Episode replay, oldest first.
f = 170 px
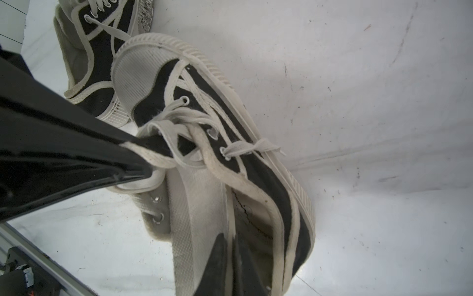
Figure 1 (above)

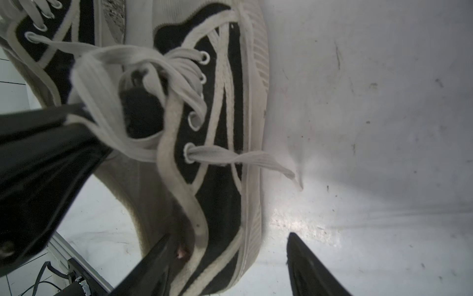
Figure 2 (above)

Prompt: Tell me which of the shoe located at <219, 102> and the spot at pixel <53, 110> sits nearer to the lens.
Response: spot at pixel <53, 110>

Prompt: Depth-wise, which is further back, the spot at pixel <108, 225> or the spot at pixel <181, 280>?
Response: spot at pixel <108, 225>

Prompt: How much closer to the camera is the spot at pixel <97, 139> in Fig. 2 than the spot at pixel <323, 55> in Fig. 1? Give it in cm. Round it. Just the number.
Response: 12

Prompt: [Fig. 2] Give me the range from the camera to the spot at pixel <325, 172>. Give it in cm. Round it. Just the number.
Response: 12

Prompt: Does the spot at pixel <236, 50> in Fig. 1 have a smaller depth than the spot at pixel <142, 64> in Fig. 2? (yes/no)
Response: no

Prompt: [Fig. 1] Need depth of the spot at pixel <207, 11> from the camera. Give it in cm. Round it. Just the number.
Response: 25

